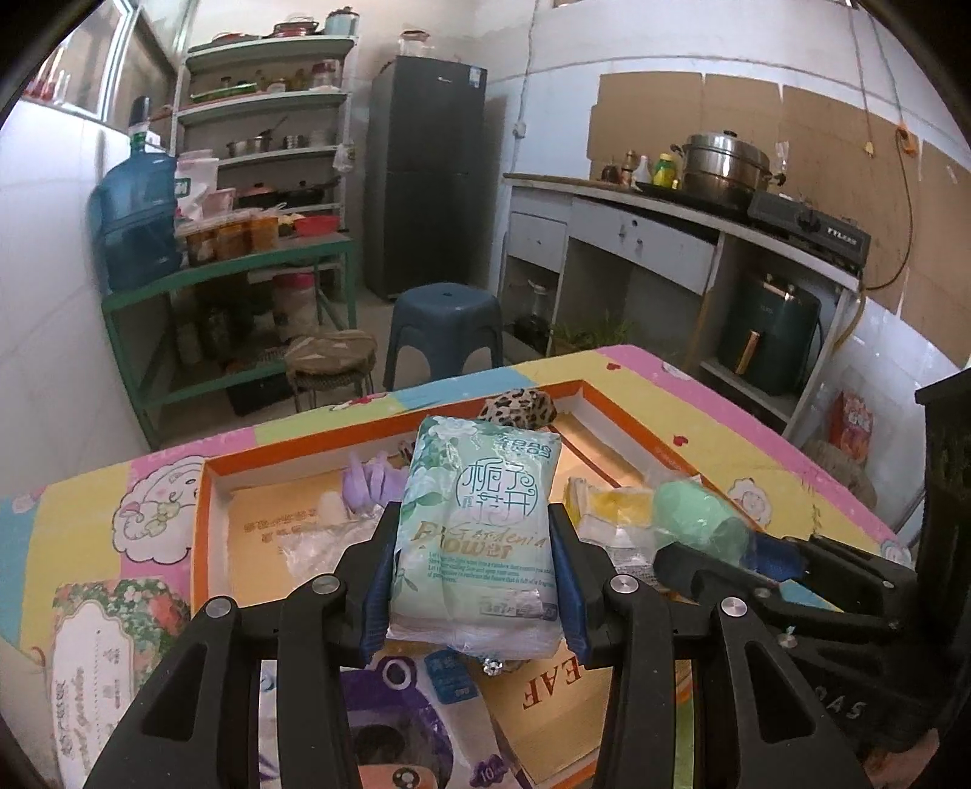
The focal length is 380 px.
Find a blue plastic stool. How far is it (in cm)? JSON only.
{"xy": [446, 328], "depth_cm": 97.1}
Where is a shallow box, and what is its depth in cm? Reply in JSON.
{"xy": [210, 486], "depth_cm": 18.7}
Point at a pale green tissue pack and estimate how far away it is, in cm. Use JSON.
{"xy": [480, 522], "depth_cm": 10.1}
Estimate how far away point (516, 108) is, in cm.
167.0
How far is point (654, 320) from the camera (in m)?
1.252
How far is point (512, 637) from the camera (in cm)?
9.0
